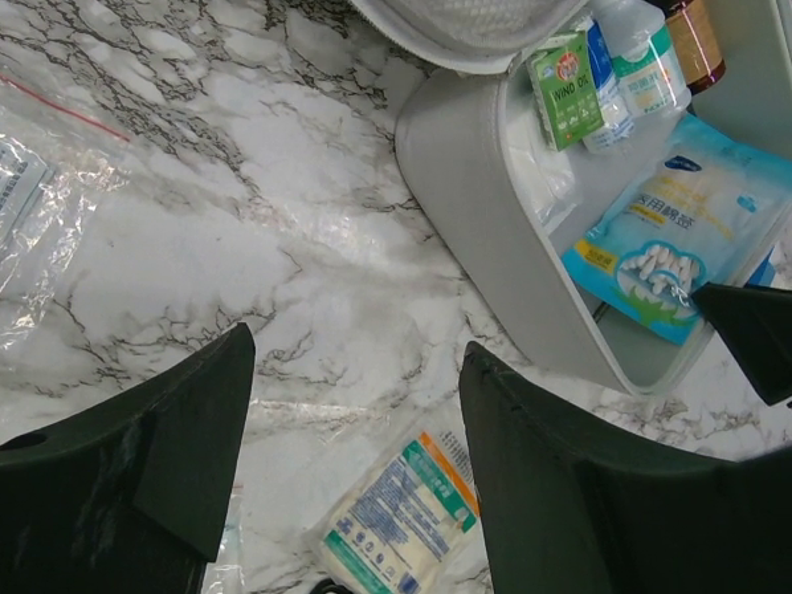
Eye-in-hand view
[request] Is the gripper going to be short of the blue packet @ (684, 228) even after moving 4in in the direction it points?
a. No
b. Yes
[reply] b
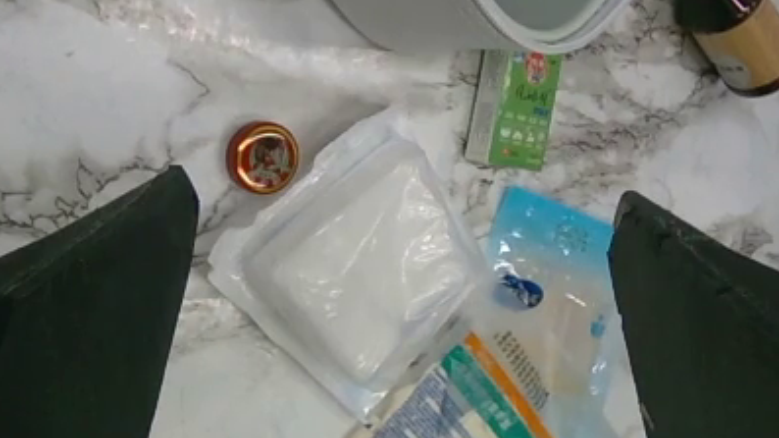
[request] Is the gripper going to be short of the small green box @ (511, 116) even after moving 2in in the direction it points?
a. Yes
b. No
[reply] a
